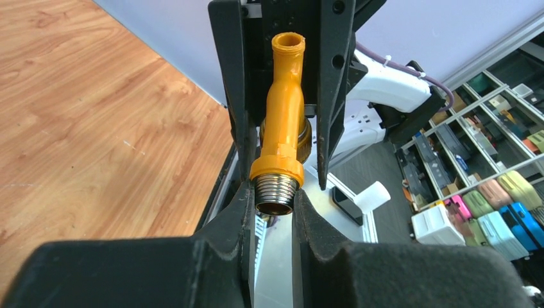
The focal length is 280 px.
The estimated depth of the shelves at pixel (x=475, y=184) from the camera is 13 feet.
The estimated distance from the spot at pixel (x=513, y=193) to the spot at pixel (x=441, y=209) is 3 feet.
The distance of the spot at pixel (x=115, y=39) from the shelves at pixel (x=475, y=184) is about 15 feet.
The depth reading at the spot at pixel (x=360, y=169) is 12 feet.
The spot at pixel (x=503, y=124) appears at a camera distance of 14 feet.
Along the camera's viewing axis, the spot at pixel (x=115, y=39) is 2 feet out.
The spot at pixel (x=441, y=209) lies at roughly 12 feet from the camera.
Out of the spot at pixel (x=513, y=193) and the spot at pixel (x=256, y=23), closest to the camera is the spot at pixel (x=256, y=23).
